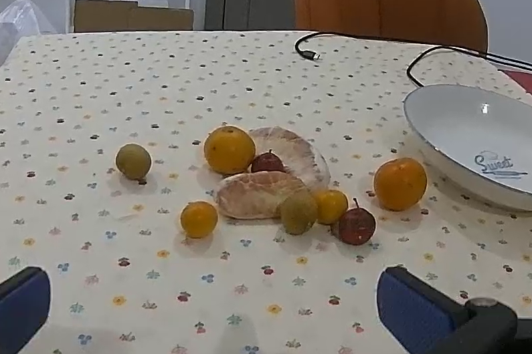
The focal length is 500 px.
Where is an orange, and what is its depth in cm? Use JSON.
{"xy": [401, 179], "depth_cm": 34.7}
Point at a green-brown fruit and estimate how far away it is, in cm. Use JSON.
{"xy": [297, 212], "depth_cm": 32.7}
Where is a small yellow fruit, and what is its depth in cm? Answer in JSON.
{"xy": [201, 215], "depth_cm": 31.9}
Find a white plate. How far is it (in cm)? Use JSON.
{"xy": [502, 149], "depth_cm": 44.7}
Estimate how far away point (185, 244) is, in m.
0.32
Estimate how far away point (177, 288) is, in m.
0.29
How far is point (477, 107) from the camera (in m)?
0.48
